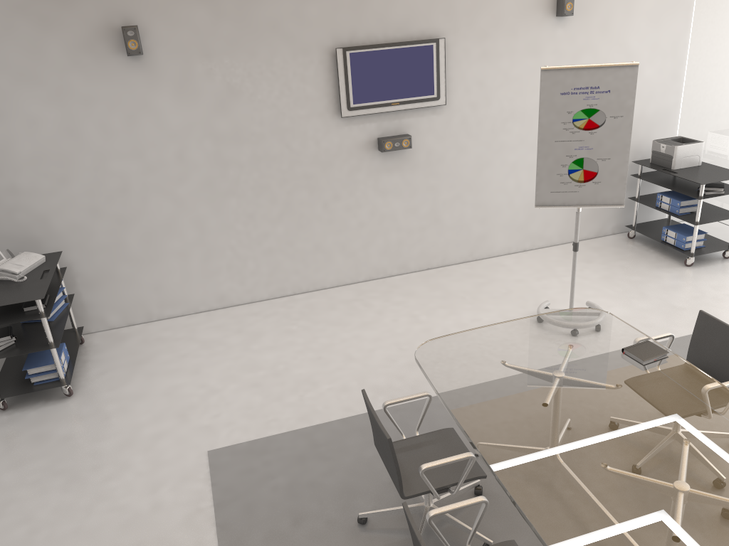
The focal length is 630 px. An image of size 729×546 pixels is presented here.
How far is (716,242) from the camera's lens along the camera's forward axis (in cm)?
633

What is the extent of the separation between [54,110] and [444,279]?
3.76 metres

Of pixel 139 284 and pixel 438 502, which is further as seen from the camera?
pixel 139 284

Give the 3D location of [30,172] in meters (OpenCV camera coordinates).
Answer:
(-2.70, -0.82, 5.12)

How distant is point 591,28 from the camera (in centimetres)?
608

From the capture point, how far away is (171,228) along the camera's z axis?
5.62 metres

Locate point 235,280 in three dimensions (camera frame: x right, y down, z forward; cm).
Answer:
(-122, 7, 598)

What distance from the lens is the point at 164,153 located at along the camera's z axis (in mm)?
5361

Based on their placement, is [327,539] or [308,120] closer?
[327,539]

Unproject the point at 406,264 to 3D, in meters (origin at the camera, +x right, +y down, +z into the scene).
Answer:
(0.43, -0.09, 6.45)

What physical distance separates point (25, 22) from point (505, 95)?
4.13m

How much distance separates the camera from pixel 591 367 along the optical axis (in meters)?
3.42

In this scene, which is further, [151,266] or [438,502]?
[151,266]

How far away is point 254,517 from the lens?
3.56 m

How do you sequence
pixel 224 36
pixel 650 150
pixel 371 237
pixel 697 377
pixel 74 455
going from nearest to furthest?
pixel 697 377, pixel 74 455, pixel 224 36, pixel 371 237, pixel 650 150

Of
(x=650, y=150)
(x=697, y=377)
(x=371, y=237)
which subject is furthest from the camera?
(x=650, y=150)

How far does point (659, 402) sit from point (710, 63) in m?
4.58

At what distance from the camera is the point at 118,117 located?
5.15 m

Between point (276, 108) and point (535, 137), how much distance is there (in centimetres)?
263

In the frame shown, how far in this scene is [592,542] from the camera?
2366mm

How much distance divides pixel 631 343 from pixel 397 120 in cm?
313

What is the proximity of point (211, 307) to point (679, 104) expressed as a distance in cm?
528

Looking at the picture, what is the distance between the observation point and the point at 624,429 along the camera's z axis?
2.94m
